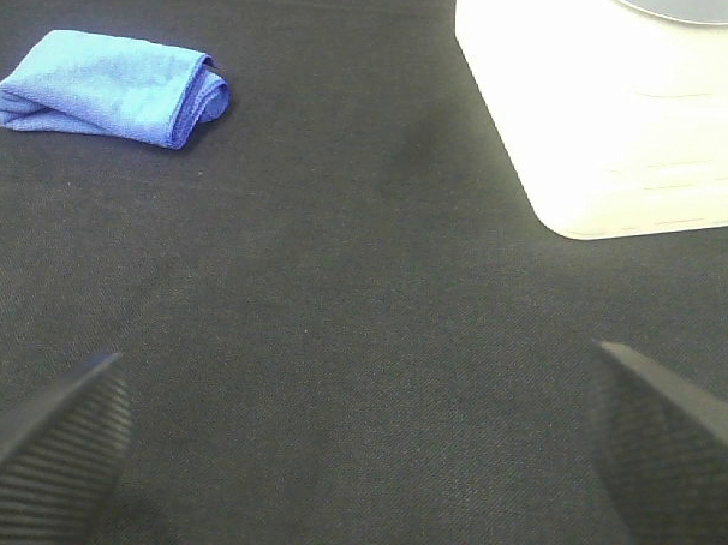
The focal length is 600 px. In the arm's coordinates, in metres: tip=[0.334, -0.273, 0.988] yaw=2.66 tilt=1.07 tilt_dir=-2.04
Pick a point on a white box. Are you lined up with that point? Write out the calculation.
White box: pixel (591, 113)
Where the gripper would land if lowered straight down: below the picture
Offset right in the picture ≈ 0.135 m
Offset up in the picture ≈ 0.214 m
Picture right, in the arm's axes = (cos(yaw), sin(yaw)) = (cos(2.66), sin(2.66)) = (-0.886, 0.463)
Picture up, in the arm's axes = (-sin(yaw), cos(yaw)) = (-0.463, -0.886)
Move = offset right × picture right + offset up × picture up = 0.135 × (-0.886, 0.463) + 0.214 × (-0.463, -0.886) = (-0.219, -0.127) m
Goal = tip + move = (0.334, -0.273) + (-0.219, -0.127) = (0.115, -0.400) m
Length of the move = √((-0.219)² + (-0.127)²) = 0.253 m
Lined up (within 0.02 m)? 0.253 ≥ 0.02, so no
